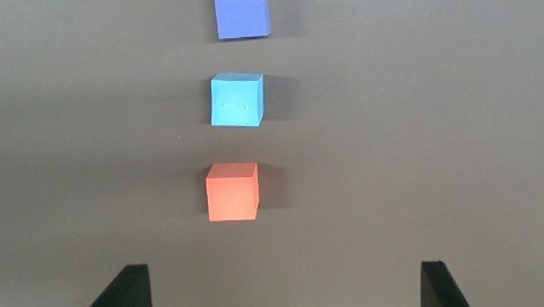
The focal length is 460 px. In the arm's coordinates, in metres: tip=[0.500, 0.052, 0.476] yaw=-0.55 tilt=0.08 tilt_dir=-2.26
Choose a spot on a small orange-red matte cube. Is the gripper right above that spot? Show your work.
Small orange-red matte cube: pixel (231, 181)
Spot straight below the gripper: (308, 79)
Error right in the picture ≈ -0.102 m
Error up in the picture ≈ -0.125 m
Picture right, in the arm's axes = (cos(yaw), sin(yaw)) = (cos(-0.55), sin(-0.55)) = (0.853, -0.523)
Picture up, in the arm's axes = (-sin(yaw), cos(yaw)) = (0.523, 0.853)
Move = error right × picture right + error up × picture up = -0.102 × (0.853, -0.523) + (-0.125) × (0.523, 0.853) = (-0.152, -0.053) m
New position = tip + move = (0.500, 0.052) + (-0.152, -0.053) = (0.348, -0.001) m
Distance to move = √((-0.152)² + (-0.053)²) = 0.161 m
Lined up (within 0.02 m)? 0.161 ≥ 0.02, so no
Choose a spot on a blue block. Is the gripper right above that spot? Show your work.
Blue block: pixel (235, 92)
Spot straight below the gripper: (308, 79)
Error right in the picture ≈ -0.090 m
Error up in the picture ≈ -0.007 m
Picture right, in the arm's axes = (cos(yaw), sin(yaw)) = (cos(-0.55), sin(-0.55)) = (0.853, -0.523)
Picture up, in the arm's axes = (-sin(yaw), cos(yaw)) = (0.523, 0.853)
Move = error right × picture right + error up × picture up = -0.090 × (0.853, -0.523) + (-0.007) × (0.523, 0.853) = (-0.080, 0.041) m
New position = tip + move = (0.500, 0.052) + (-0.080, 0.041) = (0.420, 0.093) m
Distance to move = √((-0.080)² + 0.041²) = 0.090 m
Lined up (within 0.02 m)? 0.090 ≥ 0.02, so no
